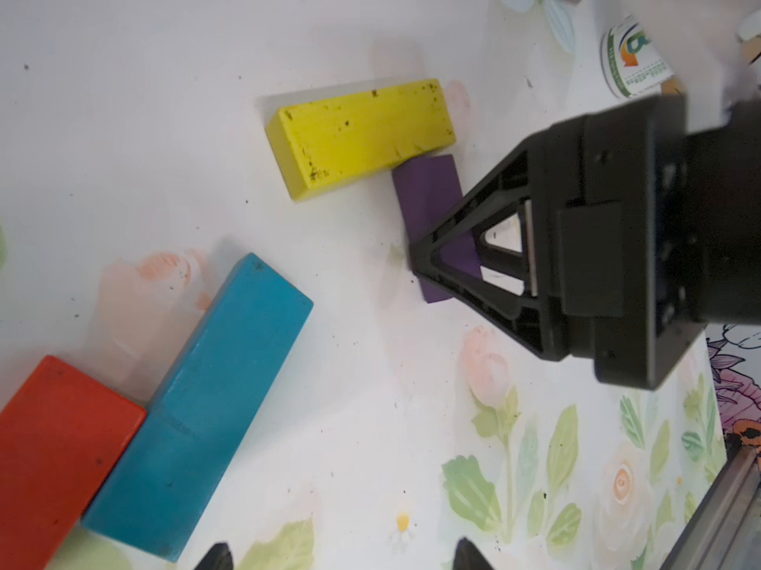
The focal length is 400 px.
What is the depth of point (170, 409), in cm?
12.0
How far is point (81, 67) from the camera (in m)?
0.125
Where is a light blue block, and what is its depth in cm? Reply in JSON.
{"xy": [152, 499], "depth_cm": 11.7}
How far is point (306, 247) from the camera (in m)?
0.163
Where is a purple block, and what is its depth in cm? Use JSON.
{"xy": [428, 188], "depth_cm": 18.1}
